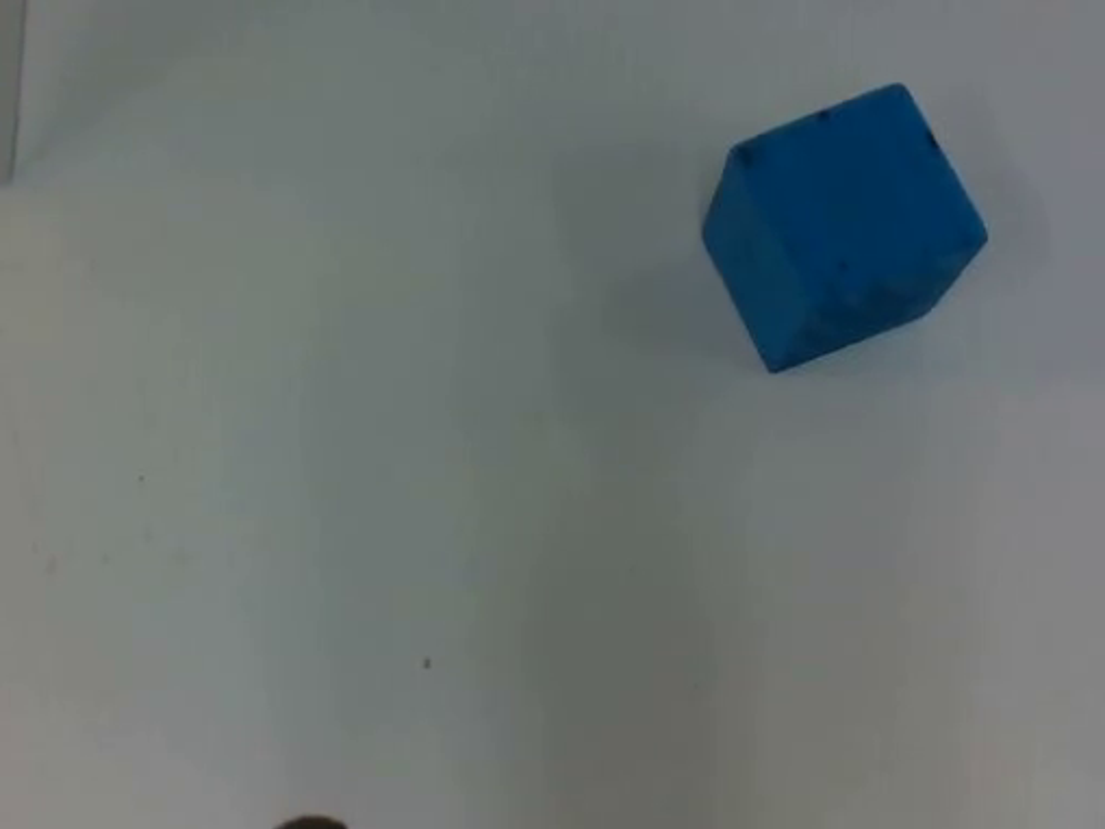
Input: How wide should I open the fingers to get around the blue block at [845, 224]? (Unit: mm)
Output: 68 mm
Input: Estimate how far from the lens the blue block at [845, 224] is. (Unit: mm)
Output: 340 mm
